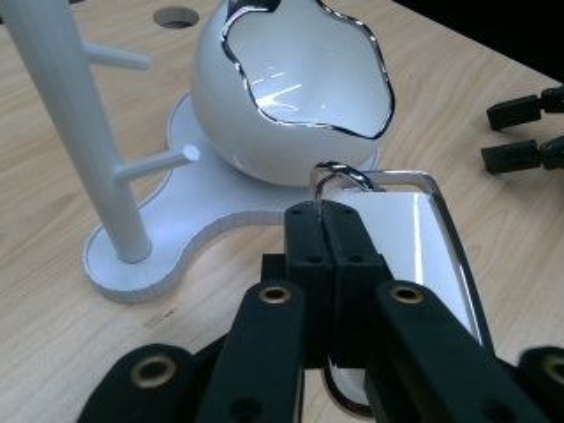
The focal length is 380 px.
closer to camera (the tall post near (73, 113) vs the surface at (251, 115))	the tall post near (73, 113)
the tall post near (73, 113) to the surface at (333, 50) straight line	7.8 inches
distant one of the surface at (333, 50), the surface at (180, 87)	the surface at (180, 87)
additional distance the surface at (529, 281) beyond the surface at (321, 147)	2.2 inches
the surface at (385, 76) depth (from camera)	10.3 inches
